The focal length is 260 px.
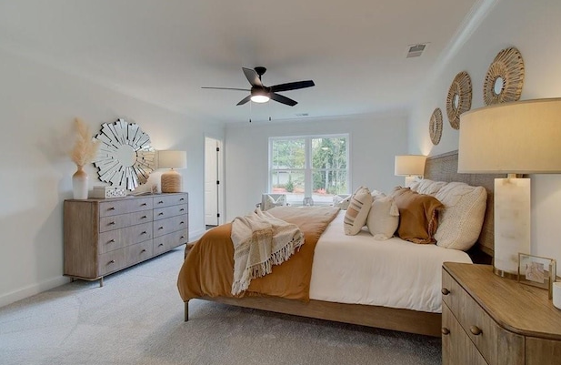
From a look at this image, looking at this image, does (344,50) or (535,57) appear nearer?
(535,57)

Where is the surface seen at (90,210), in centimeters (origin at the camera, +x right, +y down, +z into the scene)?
(-210, 31, 293)

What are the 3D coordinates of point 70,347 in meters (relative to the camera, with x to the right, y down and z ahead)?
(-1.51, 1.18, 1.92)

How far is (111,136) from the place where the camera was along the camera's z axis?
3.58 meters

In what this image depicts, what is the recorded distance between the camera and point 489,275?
50.3 inches

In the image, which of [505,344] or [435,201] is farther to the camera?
[435,201]

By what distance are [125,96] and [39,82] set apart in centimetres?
109

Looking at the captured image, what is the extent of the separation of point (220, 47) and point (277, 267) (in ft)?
6.71

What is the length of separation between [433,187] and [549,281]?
144 centimetres

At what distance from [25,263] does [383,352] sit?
3462 mm

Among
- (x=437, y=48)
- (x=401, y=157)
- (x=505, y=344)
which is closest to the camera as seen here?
(x=505, y=344)

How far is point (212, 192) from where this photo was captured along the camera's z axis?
20.8ft

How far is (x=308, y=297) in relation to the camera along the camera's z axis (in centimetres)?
196

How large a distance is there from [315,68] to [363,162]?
9.32ft

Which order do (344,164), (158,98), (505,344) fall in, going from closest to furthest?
(505,344), (158,98), (344,164)

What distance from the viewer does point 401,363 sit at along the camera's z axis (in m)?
1.74

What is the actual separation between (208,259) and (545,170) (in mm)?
2090

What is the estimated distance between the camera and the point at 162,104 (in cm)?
442

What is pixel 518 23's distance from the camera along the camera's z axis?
156 cm

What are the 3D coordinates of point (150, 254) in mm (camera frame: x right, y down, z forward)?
(-1805, 995, 3683)

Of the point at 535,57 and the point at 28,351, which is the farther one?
the point at 28,351

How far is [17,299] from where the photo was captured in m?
2.64

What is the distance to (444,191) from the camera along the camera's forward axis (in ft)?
7.01
